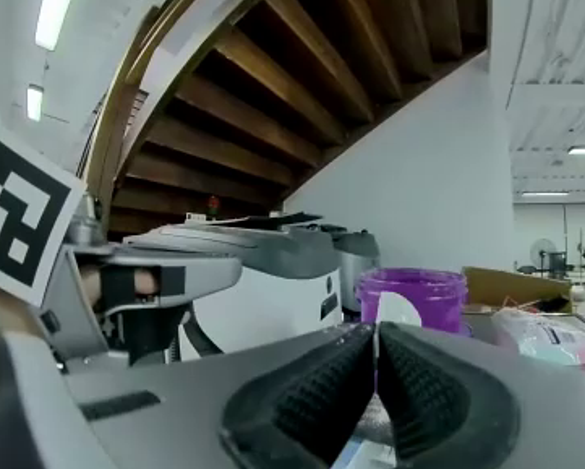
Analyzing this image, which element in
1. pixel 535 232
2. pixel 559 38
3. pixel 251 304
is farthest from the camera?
pixel 535 232

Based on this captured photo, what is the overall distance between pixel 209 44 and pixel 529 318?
127.6 centimetres

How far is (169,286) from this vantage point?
162 millimetres

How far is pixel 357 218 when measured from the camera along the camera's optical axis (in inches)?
69.93

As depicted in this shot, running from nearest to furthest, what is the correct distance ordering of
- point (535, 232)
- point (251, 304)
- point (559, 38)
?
point (251, 304) < point (559, 38) < point (535, 232)

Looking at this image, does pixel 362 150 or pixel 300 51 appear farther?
pixel 362 150

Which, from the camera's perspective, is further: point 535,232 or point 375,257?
point 535,232

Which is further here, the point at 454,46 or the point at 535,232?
the point at 535,232

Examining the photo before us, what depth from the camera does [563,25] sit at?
0.591 m

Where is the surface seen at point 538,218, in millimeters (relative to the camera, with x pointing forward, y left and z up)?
(3082, -4594, 181)

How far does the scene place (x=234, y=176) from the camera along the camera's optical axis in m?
1.841

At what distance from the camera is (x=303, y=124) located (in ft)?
4.937

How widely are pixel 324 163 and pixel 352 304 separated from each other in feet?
3.696

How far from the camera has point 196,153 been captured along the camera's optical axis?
1380mm

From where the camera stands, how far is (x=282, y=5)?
2.581ft

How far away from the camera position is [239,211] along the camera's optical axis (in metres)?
2.112

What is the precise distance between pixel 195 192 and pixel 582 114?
3964mm

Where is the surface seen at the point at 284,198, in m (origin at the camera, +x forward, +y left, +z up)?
(2.112, 0.074, 0.299)

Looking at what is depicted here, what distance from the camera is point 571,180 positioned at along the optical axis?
92.27 inches

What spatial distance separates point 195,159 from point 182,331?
1.179 m

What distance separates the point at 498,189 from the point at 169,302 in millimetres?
1832

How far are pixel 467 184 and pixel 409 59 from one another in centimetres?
94.9

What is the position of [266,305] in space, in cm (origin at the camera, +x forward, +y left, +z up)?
(58.2, 6.3, -16.3)
